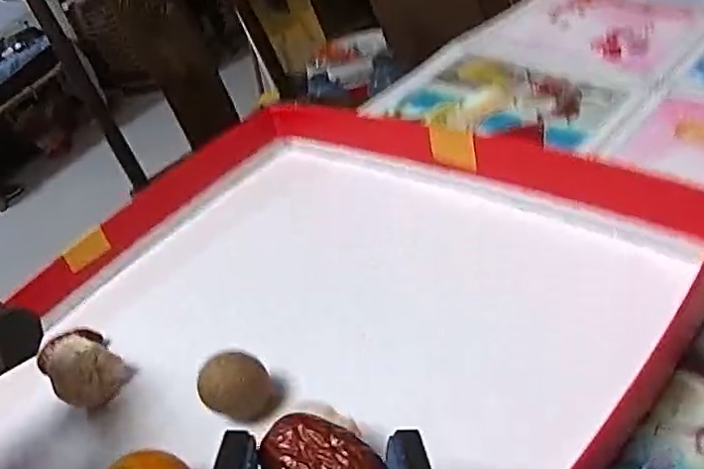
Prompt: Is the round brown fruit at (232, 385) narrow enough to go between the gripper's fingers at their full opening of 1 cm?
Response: no

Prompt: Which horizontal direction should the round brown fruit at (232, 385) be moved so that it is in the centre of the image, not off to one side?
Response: right

